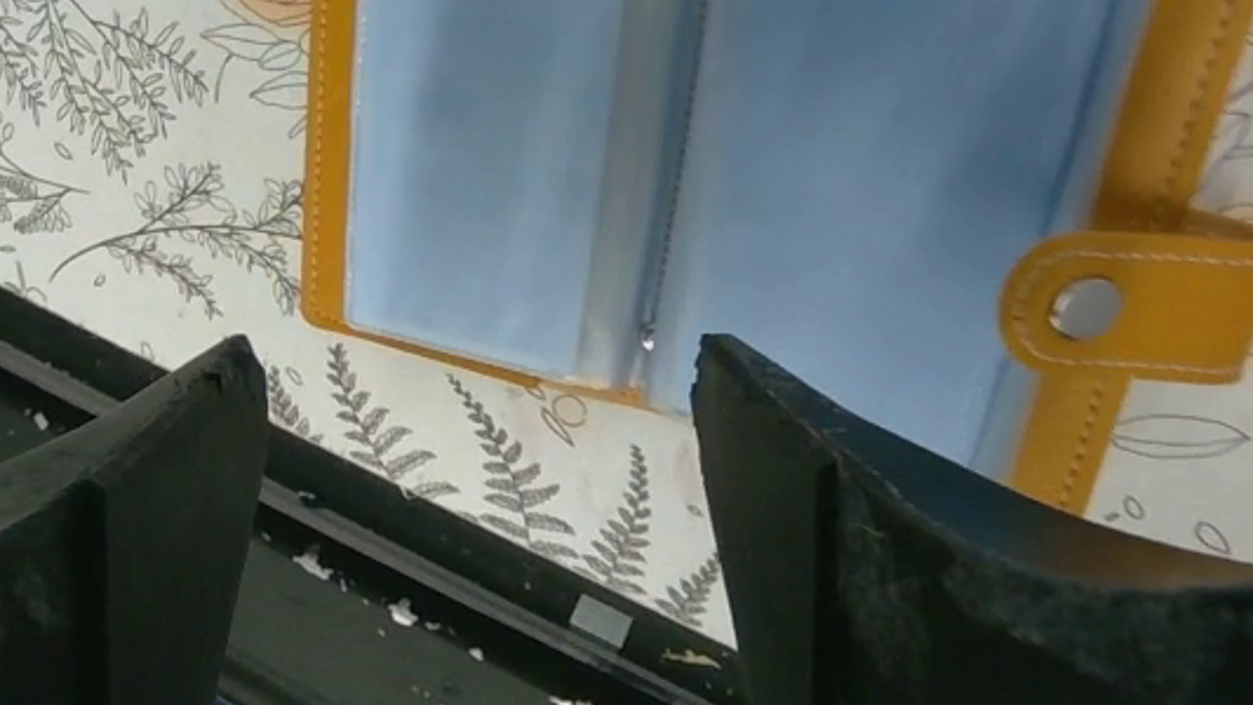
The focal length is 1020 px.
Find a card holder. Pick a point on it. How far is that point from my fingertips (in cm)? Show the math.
Where the fingertips would meet: pixel (479, 360), depth ≈ 14.9 cm
Card holder: pixel (734, 104), depth ≈ 17.2 cm
Forward = object depth - fingertip depth = 17.2 - 14.9 = 2.3 cm
Right of the fingertips ≈ 4.3 cm
Down from the fingertips ≈ -4.0 cm
Distance = √(forward² + right² + down²) = √(2.3² + 4.3² + (-4.0)²) = 6.3 cm
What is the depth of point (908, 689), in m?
0.075
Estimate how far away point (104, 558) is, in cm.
8.7
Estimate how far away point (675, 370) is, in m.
0.191
